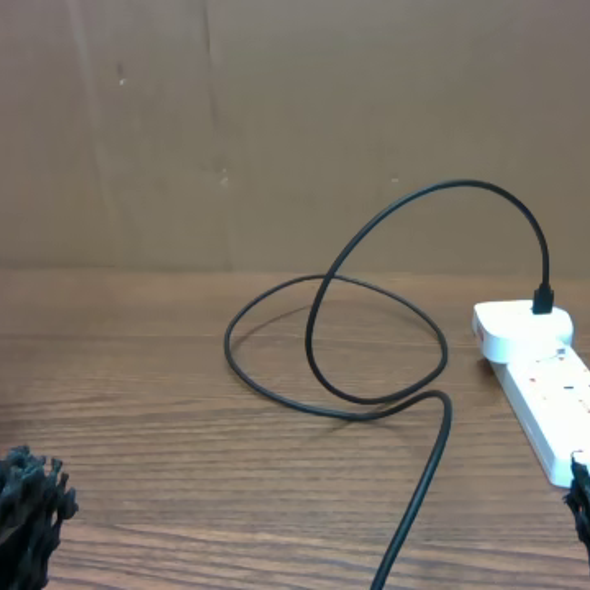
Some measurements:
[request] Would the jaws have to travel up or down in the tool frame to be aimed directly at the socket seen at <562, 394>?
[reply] Down.
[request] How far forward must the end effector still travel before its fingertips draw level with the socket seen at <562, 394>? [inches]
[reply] 9.3 inches.
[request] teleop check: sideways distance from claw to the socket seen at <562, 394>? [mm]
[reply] 162 millimetres to the right.
